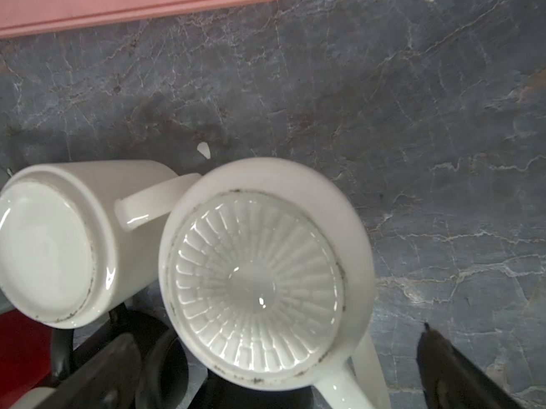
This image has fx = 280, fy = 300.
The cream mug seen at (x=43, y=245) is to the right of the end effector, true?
no
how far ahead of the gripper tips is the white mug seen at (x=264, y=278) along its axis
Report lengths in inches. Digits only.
0.6
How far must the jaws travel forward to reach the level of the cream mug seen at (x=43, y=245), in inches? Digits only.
2.1
